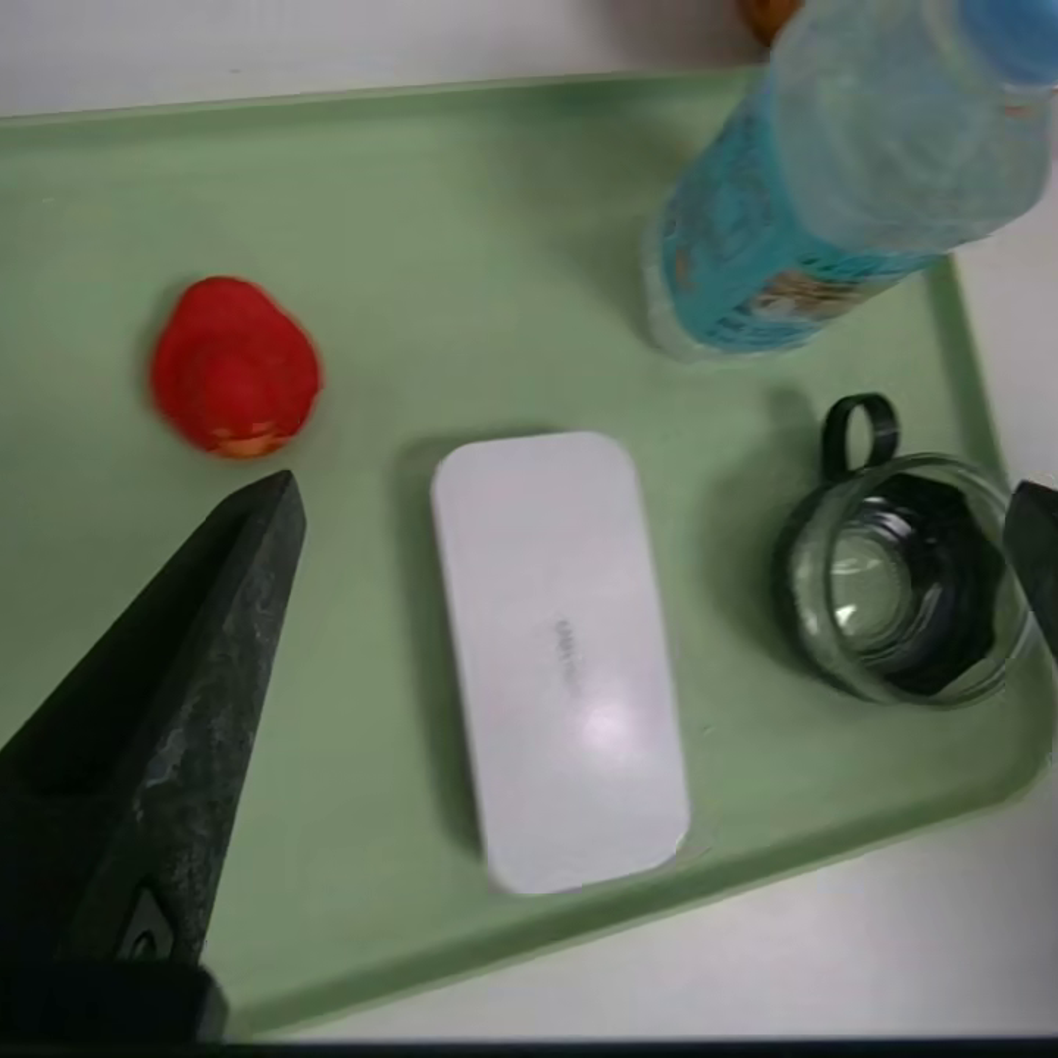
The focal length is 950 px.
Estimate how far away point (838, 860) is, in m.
0.30
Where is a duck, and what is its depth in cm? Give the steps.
Location: (232, 369)
Opposite edges: (170, 311), (295, 436)
Size in the image = √((295 - 170)² + (436 - 311)²) = 177 px
Actual size ≈ 4.8 cm
Depth = focal length · actual size / size in the image = 950 · 4.8 / 177 = 25.8 cm
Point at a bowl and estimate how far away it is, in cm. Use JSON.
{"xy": [905, 581], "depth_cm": 32.7}
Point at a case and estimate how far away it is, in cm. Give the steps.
Location: (560, 660)
Opposite edges: (529, 437), (595, 883)
Size in the image = √((595 - 529)² + (883 - 437)²) = 451 px
Actual size ≈ 12.9 cm
Depth = focal length · actual size / size in the image = 950 · 12.9 / 451 = 27.2 cm
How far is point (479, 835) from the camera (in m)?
0.29
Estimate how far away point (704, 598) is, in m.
0.31
